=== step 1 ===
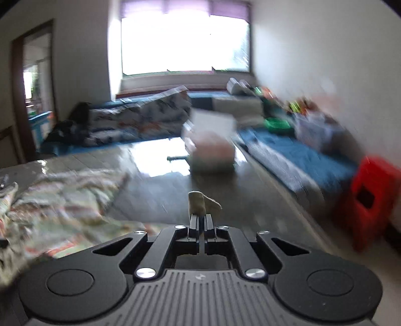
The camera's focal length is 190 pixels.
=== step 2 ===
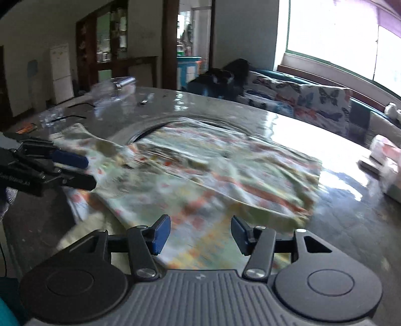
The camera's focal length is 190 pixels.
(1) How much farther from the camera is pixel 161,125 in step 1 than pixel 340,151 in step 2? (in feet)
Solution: 4.9 ft
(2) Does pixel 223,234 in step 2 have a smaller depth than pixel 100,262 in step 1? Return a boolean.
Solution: false
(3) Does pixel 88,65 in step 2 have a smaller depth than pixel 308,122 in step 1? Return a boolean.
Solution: false
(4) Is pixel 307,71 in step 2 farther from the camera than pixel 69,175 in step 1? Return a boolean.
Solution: true
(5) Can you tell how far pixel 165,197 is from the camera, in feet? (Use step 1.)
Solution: 1.2 ft
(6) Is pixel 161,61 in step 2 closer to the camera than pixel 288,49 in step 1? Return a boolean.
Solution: false
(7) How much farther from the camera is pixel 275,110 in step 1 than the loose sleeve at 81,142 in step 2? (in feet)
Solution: 5.6 ft
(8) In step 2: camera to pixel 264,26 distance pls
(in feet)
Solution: 4.9 ft
